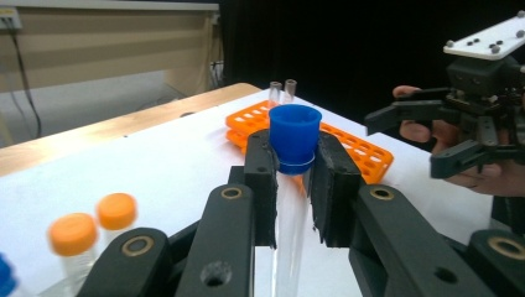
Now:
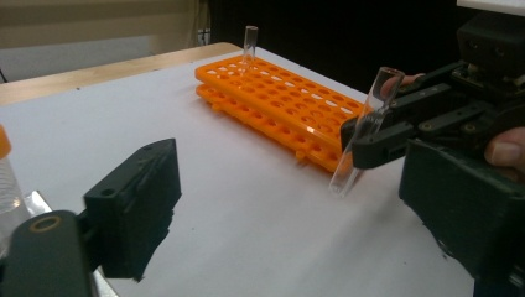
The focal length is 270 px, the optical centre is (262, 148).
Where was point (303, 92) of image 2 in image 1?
hidden
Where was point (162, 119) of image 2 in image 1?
[199, 162]
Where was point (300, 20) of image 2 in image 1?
[308, 54]
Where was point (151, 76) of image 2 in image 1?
[184, 121]
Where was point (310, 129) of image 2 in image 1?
hidden
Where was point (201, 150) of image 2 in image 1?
hidden
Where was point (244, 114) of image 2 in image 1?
hidden
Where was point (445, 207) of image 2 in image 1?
on the gripper
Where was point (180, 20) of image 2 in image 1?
[194, 54]
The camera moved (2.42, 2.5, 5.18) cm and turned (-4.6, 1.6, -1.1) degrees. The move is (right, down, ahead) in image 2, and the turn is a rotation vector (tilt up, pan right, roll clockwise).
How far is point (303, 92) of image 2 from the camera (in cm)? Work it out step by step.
Match in image 1: hidden, so can't triangulate
Depth by eye ≈ 36.9 cm
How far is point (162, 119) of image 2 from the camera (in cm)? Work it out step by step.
Match in image 1: (199, 162)
Lens distortion: small
Without the rotation = (199, 162) rotated by (4.6, -1.6, 1.1) degrees = (191, 139)
Parallax in x = 191 - 162 = 29 px
Pixels from centre = 191 - 262 = -71 px
Depth = (focal length * move right - pixels from centre * move ahead) / parallax = (270 * 2.42 - (-71) * 5.18) / 29 = (653.4 - (-367.78)) / 29 = 1021.18 / 29 = 35.2 cm
